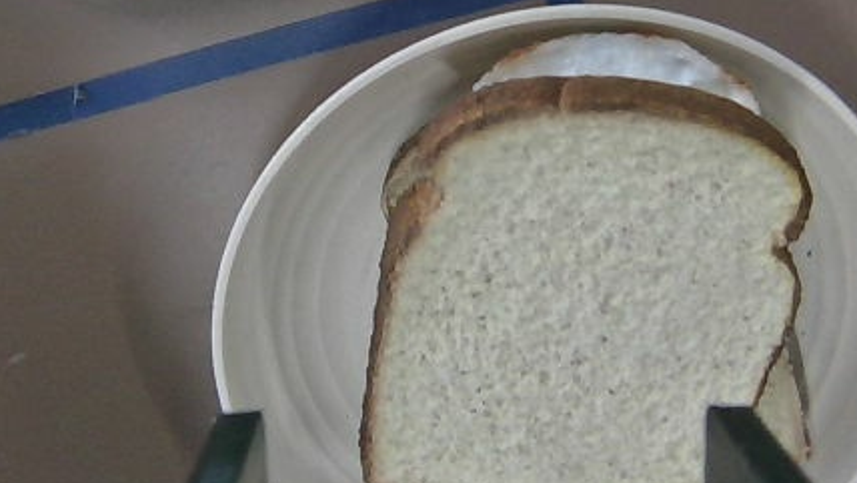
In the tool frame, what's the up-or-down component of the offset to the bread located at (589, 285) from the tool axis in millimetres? 8 mm up.
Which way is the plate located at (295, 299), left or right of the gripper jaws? Left.
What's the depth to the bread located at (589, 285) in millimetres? 233 mm.
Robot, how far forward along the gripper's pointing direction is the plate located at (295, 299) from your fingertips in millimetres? 111 mm.
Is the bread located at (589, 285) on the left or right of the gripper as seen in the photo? Right.
